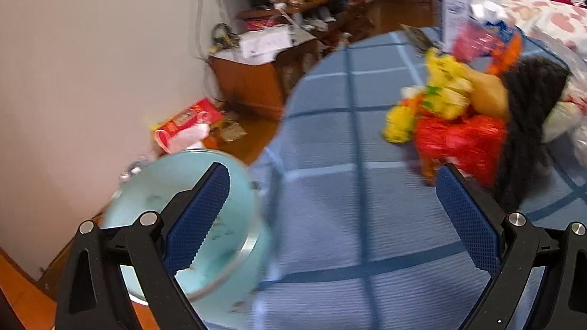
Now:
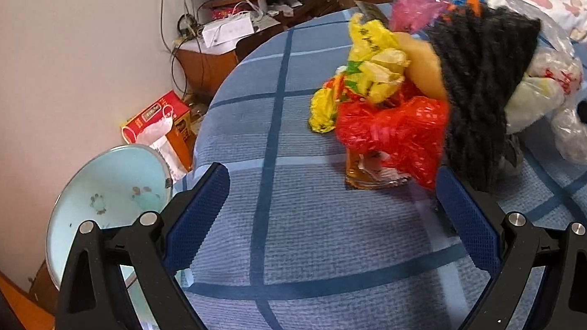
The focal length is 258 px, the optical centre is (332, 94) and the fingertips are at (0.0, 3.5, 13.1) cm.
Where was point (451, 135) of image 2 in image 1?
[509, 144]
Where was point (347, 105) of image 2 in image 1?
[426, 120]
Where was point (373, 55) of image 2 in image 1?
[448, 83]
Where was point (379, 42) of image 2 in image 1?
[452, 72]
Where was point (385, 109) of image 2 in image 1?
[456, 124]
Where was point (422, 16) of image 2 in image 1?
[475, 49]
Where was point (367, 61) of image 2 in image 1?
[444, 87]
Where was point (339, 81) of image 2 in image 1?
[417, 101]
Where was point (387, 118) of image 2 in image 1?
[459, 131]
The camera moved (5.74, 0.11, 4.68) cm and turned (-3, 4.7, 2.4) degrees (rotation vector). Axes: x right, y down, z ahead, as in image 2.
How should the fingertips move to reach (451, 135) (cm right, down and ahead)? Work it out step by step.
Match in image 1: (509, 144)
Lens distortion: too large to triangulate
Depth ≈ 11.6 cm
Right of the camera ≈ 5.8 cm
Down from the camera ≈ 2.0 cm
From the fingertips = (right, down, depth) - fingertips = (5.8, 2.0, 11.6) - (0.0, 3.5, 13.1) = (5.8, -1.5, -1.5) cm
Is that point where the fingertips would close? no
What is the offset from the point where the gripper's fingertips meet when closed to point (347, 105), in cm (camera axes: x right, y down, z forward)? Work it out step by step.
Match in image 1: (426, 120)
Lens distortion: too large to triangulate
Depth ≈ 18.6 cm
Right of the camera = (x - centre x) × depth / focal length = (347 - 332) × 18.6 / 258 = 1.1 cm
Down from the camera = (y - centre y) × depth / focal length = (105 - 94) × 18.6 / 258 = 0.8 cm
From the fingertips = (right, down, depth) - fingertips = (1.1, 0.8, 18.6) - (0.0, 3.5, 13.1) = (1.1, -2.7, 5.5) cm
Is that point where the fingertips would close? no
